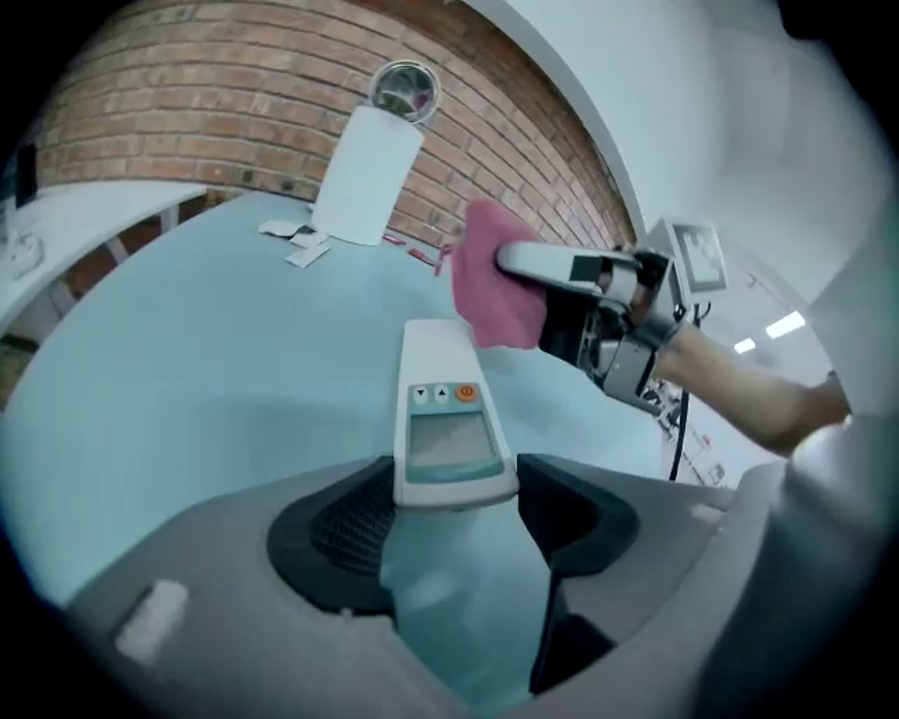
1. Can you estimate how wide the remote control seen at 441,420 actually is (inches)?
2.0 inches
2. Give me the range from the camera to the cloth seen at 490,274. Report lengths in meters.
0.163 meters
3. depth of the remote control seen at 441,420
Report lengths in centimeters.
10.1 centimeters
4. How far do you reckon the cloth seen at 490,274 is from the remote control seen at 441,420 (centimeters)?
11.9 centimeters
